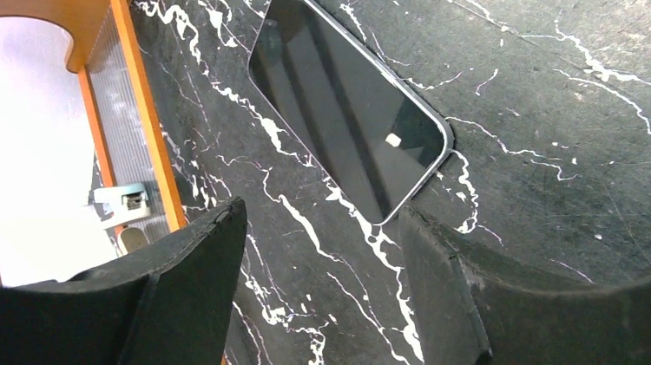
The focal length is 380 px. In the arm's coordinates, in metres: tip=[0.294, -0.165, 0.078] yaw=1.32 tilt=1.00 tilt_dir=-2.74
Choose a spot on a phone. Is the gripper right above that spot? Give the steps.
Phone: at (371, 131)
Going straight down, the gripper lands at: (405, 182)
Gap right in the picture ≈ -0.022 m
Gap up in the picture ≈ 0.025 m
Picture right, in the arm's axes = (cos(yaw), sin(yaw)) = (cos(1.32), sin(1.32)) = (0.248, 0.969)
Picture up, in the arm's axes = (-sin(yaw), cos(yaw)) = (-0.969, 0.248)
Move = gap right × picture right + gap up × picture up = -0.022 × (0.248, 0.969) + 0.025 × (-0.969, 0.248) = (-0.030, -0.015) m
Goal = tip + move = (0.294, -0.165) + (-0.030, -0.015) = (0.264, -0.180) m
Distance to move = √((-0.030)² + (-0.015)²) = 0.034 m
Lined up (within 0.02 m)? 0.034 ≥ 0.02, so no
